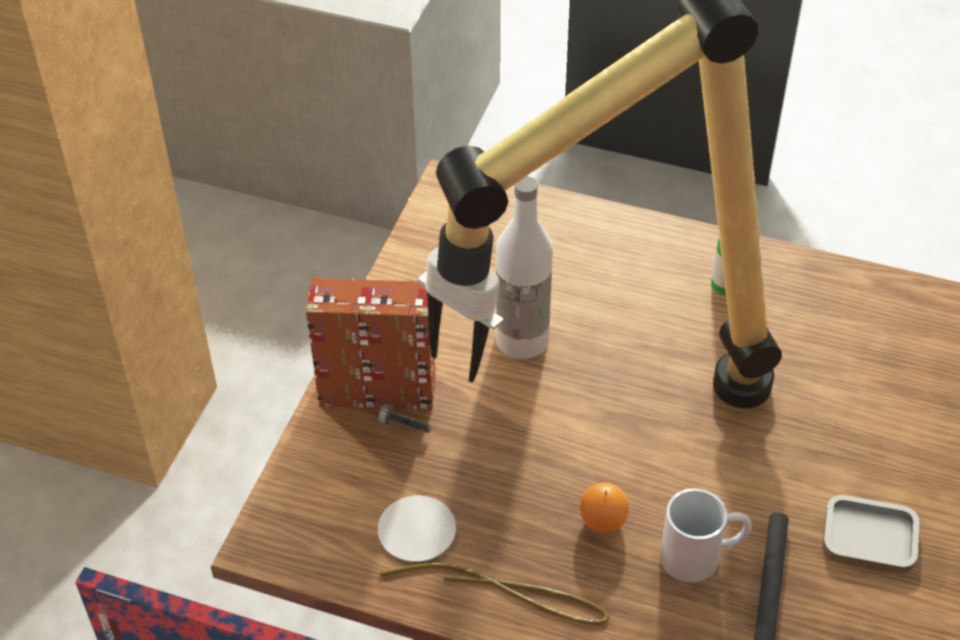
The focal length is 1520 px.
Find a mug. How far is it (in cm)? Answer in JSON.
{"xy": [698, 521], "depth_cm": 191.3}
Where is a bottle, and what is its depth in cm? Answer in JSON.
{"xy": [524, 278], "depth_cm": 201.2}
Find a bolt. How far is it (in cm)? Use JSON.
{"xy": [396, 417], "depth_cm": 204.5}
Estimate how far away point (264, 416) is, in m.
3.07
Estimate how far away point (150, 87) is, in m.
2.51
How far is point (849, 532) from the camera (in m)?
1.94
